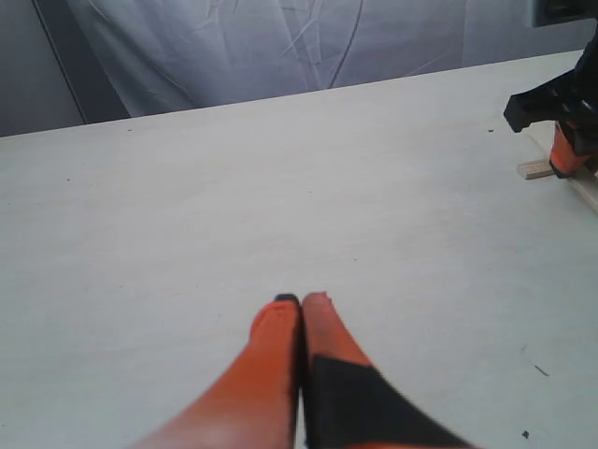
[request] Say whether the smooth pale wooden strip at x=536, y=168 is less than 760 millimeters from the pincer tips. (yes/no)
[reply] Yes.
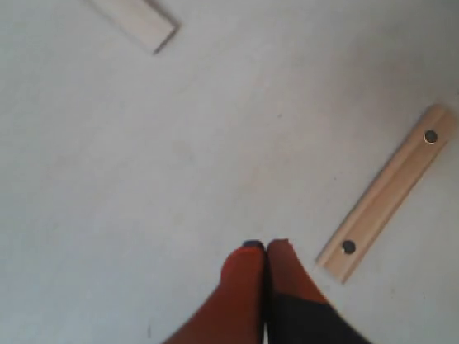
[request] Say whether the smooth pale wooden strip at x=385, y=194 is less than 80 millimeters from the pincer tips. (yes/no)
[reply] No.
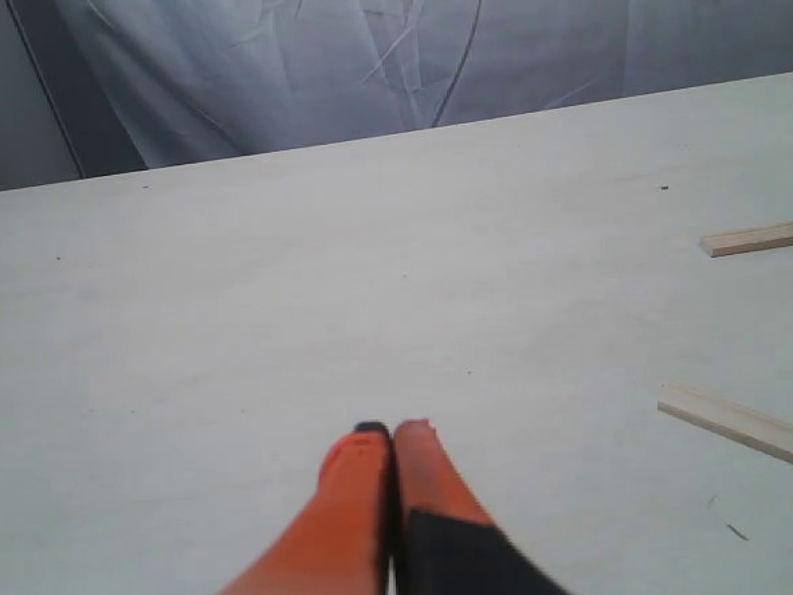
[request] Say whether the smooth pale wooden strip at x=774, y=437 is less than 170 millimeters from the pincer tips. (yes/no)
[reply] No.
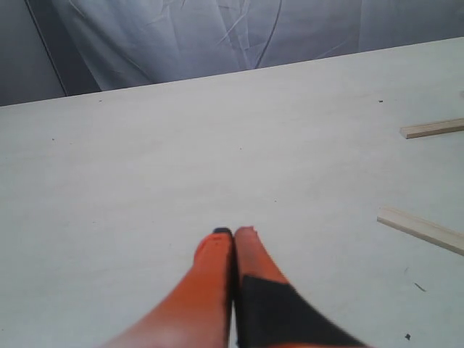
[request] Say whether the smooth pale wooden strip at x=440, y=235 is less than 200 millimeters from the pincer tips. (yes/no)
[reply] No.
